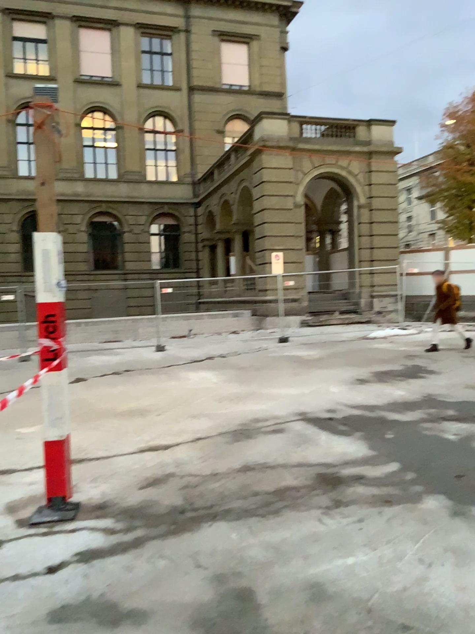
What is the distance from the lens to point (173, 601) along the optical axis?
2549 mm

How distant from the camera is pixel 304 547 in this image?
2.99 meters

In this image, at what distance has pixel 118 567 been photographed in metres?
2.91

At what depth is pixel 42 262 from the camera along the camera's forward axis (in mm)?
3764

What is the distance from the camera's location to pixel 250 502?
12.1 feet

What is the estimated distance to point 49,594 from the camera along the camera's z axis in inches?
106

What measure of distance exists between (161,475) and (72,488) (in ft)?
2.32

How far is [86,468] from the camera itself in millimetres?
4641

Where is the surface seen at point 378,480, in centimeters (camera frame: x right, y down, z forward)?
(106, 127, 393)

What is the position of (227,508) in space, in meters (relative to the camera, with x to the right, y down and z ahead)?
(-0.06, 1.36, 3.63)

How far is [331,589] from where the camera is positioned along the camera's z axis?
2555 millimetres

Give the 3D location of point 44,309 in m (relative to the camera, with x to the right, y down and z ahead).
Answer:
(-1.39, 0.00, 3.82)

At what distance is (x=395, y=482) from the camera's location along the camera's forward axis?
387cm

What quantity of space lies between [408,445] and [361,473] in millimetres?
766
